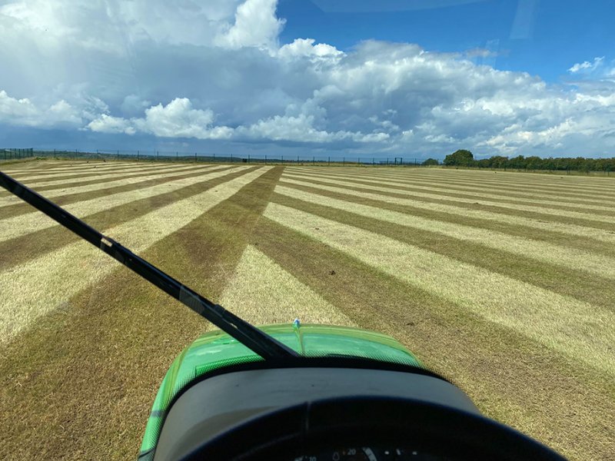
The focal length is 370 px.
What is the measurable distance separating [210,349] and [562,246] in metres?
9.32

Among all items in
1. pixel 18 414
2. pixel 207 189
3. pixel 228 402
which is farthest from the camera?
pixel 207 189

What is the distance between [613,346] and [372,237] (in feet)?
17.8

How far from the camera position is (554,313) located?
5.03 meters

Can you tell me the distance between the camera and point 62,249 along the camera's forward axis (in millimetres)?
7277

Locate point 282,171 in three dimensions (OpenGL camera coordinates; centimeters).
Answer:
(-266, 627, -3900)

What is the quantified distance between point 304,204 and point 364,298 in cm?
913

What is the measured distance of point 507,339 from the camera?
14.2ft

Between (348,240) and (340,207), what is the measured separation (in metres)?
5.05

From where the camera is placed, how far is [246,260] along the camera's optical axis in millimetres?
7000

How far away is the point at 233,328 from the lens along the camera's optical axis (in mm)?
1551

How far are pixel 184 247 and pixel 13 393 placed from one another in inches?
182

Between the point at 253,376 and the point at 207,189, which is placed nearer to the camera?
the point at 253,376

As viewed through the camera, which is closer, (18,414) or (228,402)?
(228,402)

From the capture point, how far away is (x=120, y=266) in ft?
21.2

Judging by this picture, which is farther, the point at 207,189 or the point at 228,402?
the point at 207,189

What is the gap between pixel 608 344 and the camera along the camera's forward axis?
4.26m

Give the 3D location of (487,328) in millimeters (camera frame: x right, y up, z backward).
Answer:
(2261, -1229, -4586)

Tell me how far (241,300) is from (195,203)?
9.06 metres

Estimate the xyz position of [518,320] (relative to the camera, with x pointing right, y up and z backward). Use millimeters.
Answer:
(2789, -1183, -4832)

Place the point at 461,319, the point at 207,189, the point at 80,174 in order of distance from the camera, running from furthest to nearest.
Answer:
the point at 80,174 > the point at 207,189 > the point at 461,319

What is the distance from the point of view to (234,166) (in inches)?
1949

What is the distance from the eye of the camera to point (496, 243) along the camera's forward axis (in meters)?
8.80
